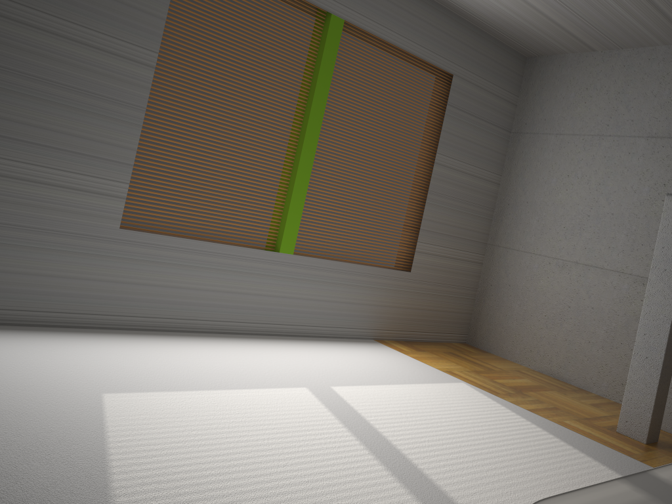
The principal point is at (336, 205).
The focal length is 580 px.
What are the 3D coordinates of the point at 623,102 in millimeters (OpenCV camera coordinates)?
(2650, -956, 5355)

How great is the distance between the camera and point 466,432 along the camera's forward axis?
10.9 feet

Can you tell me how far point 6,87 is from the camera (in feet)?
10.7

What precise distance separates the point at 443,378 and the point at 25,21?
3700mm

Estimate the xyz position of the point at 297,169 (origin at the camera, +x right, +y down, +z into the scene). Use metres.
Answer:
(-0.30, -0.28, 4.57)

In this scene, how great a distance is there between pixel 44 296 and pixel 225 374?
1211mm

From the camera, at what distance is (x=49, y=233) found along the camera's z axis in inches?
138

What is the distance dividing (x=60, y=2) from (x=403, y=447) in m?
3.12

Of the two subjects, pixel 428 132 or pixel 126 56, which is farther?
pixel 428 132

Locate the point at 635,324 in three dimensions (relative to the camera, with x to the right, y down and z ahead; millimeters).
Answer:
(2548, 1012, 4934)

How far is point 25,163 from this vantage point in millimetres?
3376

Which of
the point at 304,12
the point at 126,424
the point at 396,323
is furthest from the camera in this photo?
the point at 396,323

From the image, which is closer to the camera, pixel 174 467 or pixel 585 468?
pixel 174 467

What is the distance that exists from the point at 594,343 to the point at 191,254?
3600 millimetres

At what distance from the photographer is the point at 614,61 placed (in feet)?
18.0

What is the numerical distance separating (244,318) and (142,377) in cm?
141

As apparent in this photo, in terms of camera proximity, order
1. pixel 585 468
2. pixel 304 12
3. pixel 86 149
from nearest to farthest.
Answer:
pixel 585 468 < pixel 86 149 < pixel 304 12

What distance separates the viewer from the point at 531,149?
6.00 m

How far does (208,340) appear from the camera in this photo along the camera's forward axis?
160 inches

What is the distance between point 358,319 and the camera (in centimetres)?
518

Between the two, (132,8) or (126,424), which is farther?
(132,8)

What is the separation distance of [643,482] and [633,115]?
14.4 ft

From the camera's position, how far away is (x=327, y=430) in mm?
2877
